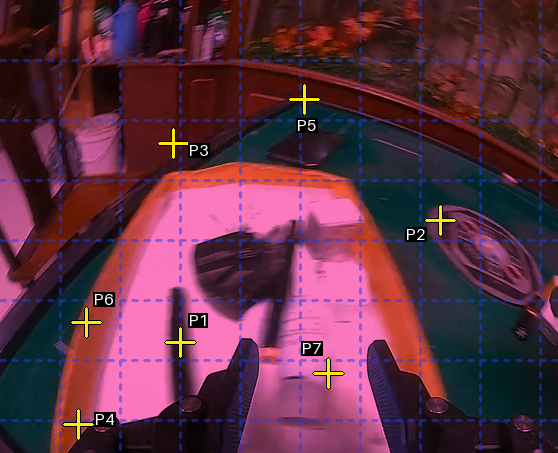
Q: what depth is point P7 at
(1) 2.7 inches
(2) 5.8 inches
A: (2)
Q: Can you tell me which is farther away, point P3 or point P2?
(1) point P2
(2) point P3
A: (2)
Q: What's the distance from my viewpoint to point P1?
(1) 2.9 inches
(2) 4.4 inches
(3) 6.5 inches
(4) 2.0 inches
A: (3)
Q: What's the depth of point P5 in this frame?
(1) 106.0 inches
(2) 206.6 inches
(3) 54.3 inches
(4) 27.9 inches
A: (4)
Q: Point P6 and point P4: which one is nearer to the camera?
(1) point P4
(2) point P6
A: (1)
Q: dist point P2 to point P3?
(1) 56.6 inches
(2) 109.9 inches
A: (1)
